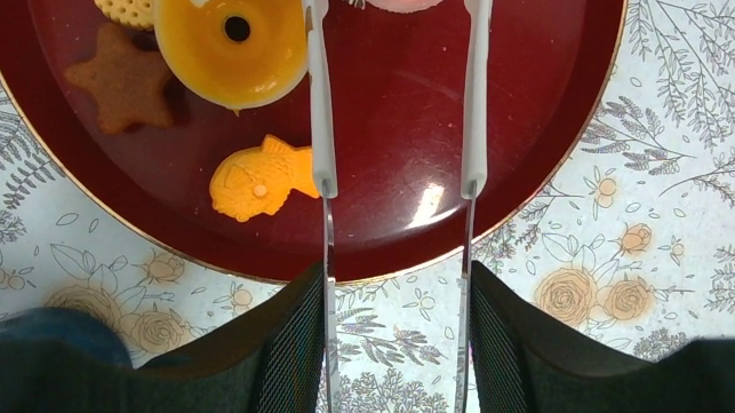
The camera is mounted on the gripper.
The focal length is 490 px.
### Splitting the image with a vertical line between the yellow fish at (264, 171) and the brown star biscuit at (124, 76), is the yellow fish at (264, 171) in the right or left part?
right

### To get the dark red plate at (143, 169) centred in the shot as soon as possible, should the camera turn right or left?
left

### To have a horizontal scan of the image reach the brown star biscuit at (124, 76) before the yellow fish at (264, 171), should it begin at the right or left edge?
left

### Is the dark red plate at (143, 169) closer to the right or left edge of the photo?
left

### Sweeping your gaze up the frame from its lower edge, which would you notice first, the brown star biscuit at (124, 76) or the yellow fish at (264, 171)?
the yellow fish

